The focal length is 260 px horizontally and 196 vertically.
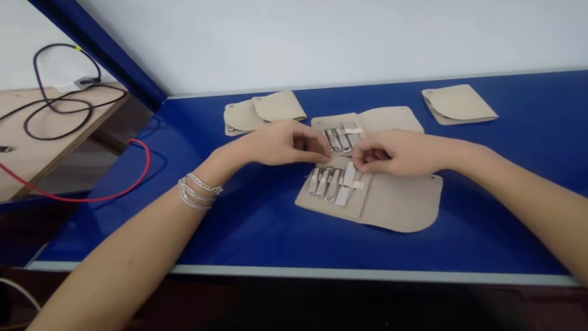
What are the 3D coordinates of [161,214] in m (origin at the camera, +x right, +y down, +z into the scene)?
(-0.133, 0.063, 0.292)

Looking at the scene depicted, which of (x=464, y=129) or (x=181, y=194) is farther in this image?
(x=464, y=129)

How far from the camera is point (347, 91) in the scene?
445 mm

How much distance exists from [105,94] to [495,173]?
656 millimetres

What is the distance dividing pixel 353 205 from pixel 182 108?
0.517m

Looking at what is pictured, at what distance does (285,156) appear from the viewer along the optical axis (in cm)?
31.3

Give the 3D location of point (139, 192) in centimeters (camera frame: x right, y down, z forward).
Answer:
(-23.0, 4.9, 42.9)

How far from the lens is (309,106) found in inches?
17.10

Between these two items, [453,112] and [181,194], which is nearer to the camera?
[181,194]

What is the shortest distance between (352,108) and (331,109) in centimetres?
3.5

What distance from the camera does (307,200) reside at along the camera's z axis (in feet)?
1.078

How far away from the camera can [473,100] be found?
0.362 m

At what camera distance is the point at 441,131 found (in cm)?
36.3

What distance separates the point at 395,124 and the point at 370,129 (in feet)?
0.132

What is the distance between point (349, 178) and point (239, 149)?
0.144 m

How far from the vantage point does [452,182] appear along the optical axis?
0.306m

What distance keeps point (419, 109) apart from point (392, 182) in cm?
17.6

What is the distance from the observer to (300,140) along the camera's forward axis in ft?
1.233

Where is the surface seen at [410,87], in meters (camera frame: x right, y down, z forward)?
(0.200, -0.177, 0.412)

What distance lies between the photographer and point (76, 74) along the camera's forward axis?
1.713 feet
